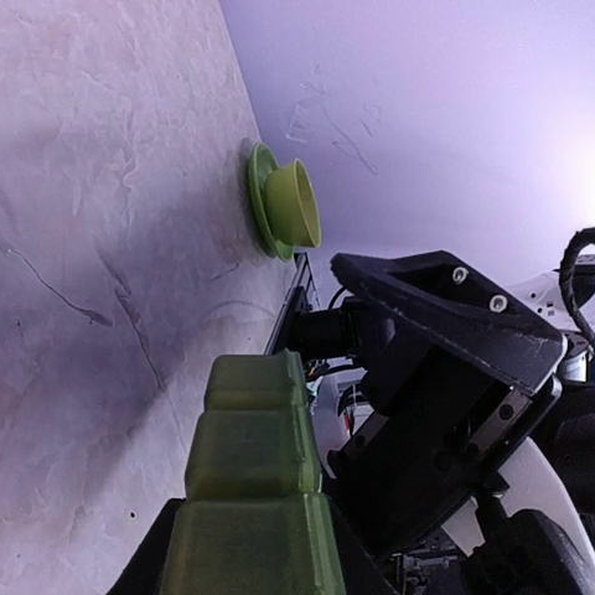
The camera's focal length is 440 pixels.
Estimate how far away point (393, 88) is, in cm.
58.8
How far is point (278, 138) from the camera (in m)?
0.663
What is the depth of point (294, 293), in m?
0.611
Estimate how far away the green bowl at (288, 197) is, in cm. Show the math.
True size ≈ 9.4 cm
Edge pixels: (281, 168), (300, 246)
Size in pixels = √((300 − 281)² + (246 − 168)²) = 80 px
Depth = focal length × true size / size in pixels = 440 × 9.4 / 80 = 51.7 cm
